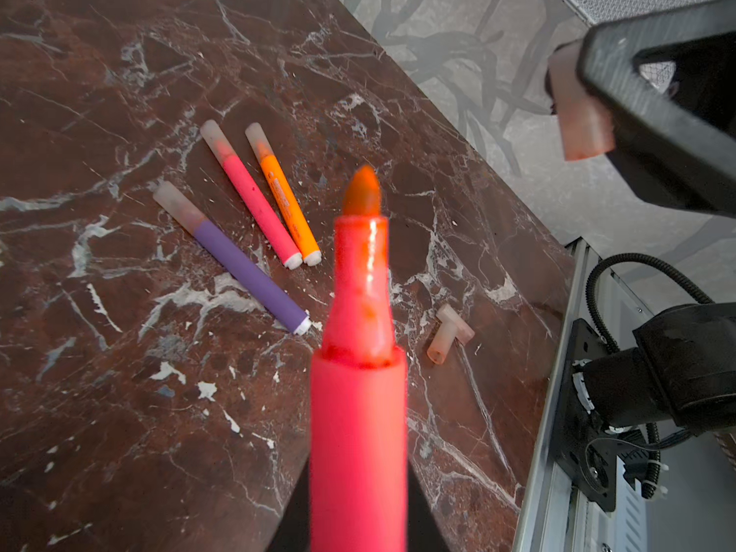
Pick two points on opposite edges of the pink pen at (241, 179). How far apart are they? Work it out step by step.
Real size ~ 13.5 cm
Opposite edges: (206, 122), (297, 267)
Size in the image = sqrt((297 - 206)**2 + (267 - 122)**2) = 171 px
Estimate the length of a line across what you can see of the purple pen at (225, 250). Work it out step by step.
Real size ~ 13.3 cm
Opposite edges: (159, 186), (306, 330)
Size in the image = sqrt((306 - 159)**2 + (330 - 186)**2) = 206 px
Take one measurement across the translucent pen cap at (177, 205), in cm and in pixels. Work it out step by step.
Real size ~ 3.7 cm
Opposite edges: (158, 187), (199, 225)
Size in the image = sqrt((199 - 158)**2 + (225 - 187)**2) = 56 px
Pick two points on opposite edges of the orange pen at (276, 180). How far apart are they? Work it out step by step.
Real size ~ 13.5 cm
Opposite edges: (250, 125), (316, 264)
Size in the image = sqrt((316 - 250)**2 + (264 - 125)**2) = 154 px
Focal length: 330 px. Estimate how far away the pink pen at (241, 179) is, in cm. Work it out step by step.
Distance from the camera = focal length * real size / size in the image = 330 * 13.5 / 171 = 26.1 cm
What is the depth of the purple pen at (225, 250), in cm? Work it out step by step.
Distance from the camera = focal length * real size / size in the image = 330 * 13.3 / 206 = 21.3 cm
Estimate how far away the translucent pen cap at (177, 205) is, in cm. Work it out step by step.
Distance from the camera = focal length * real size / size in the image = 330 * 3.7 / 56 = 21.8 cm
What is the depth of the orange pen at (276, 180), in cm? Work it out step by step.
Distance from the camera = focal length * real size / size in the image = 330 * 13.5 / 154 = 28.9 cm
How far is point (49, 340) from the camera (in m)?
0.17
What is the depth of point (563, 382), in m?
0.35
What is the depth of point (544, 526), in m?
0.26
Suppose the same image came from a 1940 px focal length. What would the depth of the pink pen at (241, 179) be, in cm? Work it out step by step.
Distance from the camera = focal length * real size / size in the image = 1940 * 13.5 / 171 = 153.2 cm
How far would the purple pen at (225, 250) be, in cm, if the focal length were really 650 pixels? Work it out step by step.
Distance from the camera = focal length * real size / size in the image = 650 * 13.3 / 206 = 42.0 cm
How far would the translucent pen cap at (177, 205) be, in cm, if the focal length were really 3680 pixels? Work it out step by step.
Distance from the camera = focal length * real size / size in the image = 3680 * 3.7 / 56 = 243.1 cm
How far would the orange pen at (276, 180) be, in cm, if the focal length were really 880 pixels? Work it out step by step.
Distance from the camera = focal length * real size / size in the image = 880 * 13.5 / 154 = 77.1 cm
